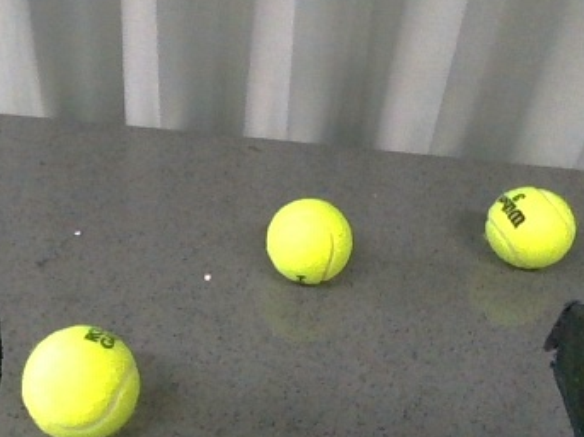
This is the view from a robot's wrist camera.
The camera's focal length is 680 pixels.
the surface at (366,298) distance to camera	55 centimeters
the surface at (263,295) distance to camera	53 centimeters
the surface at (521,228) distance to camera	58 centimeters
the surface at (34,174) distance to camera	64 centimeters
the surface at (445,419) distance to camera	46 centimeters
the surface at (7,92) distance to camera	73 centimeters
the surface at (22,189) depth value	61 centimeters
